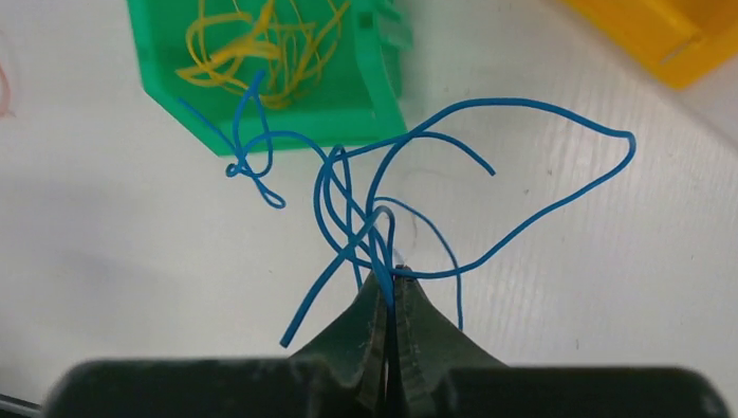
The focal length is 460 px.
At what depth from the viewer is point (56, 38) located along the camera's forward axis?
32.8 centimetres

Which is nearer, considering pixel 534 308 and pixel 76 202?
pixel 534 308

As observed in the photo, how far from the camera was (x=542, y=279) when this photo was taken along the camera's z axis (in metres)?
0.273

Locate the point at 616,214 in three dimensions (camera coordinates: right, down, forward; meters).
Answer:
(0.141, 0.003, 0.251)

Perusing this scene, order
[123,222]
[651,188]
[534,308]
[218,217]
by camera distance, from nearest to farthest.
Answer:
1. [651,188]
2. [534,308]
3. [218,217]
4. [123,222]

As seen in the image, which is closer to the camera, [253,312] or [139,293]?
[253,312]

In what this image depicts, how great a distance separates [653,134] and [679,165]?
0.022m

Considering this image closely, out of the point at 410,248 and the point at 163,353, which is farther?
the point at 163,353

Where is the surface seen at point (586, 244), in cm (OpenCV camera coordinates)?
(12.8, 2.1, 26.0)

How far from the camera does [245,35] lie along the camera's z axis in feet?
0.807

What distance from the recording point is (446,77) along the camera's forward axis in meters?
0.261

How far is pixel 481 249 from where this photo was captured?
279mm

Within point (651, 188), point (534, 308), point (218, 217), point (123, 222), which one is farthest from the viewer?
point (123, 222)

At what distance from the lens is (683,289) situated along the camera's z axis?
25.0cm

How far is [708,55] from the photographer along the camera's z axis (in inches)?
7.35

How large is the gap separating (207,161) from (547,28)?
0.759 feet

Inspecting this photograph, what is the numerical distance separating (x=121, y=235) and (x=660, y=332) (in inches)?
15.03

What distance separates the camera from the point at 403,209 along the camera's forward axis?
0.288 metres

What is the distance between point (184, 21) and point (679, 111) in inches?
10.34

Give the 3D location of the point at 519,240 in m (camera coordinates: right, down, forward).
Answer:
(0.091, 0.019, 0.271)

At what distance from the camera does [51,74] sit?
336 mm

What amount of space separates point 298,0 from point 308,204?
125mm

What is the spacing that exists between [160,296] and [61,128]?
14.4 centimetres
